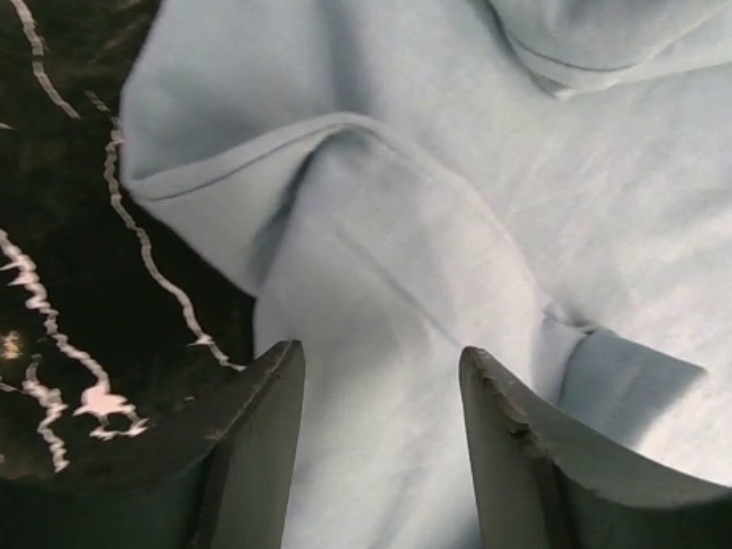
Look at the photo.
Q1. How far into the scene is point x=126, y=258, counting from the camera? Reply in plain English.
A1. It's about 0.153 m away.

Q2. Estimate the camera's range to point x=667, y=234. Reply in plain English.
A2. It's roughly 0.222 m from the lens.

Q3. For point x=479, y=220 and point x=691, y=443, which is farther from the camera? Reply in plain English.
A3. Point x=691, y=443 is further away.

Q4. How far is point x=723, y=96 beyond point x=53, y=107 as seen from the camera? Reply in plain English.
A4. I'd say 0.077 m.

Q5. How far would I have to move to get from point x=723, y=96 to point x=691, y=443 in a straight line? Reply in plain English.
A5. I get 0.141 m.

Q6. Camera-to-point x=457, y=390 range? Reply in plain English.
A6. Close to 0.109 m.

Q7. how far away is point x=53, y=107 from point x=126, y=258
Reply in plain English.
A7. 0.037 m or so.

